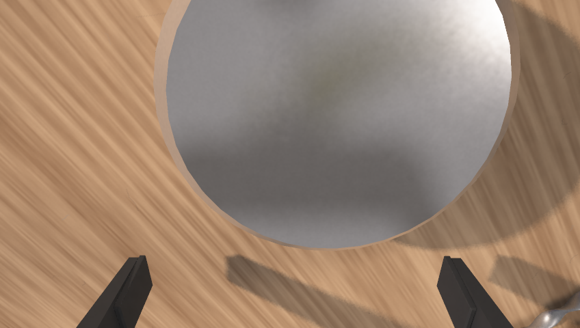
1. Which of point [74, 191] and point [35, 312] is closer to the fingertips of the robot arm?
point [74, 191]
2. I need the distance between the fingertips and the can located at [334, 110]. Report lengths in mm.
64
3. Euclidean distance, fingertips → point [553, 63]? Report lengths in mm.
104
